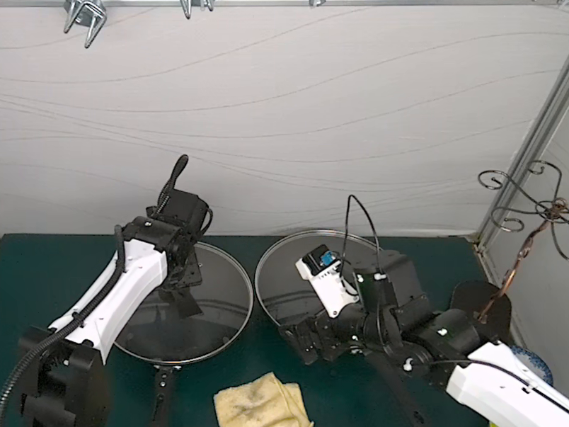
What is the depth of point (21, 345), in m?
0.558
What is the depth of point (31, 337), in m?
0.560
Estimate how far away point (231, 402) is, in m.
0.949
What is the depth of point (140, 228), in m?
0.700
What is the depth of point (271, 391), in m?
0.964
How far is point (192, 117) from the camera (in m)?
1.013
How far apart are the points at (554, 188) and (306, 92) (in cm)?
46.4
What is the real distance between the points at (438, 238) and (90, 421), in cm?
101.9
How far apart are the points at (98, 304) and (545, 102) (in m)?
0.953
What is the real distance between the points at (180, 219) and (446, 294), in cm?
67.3
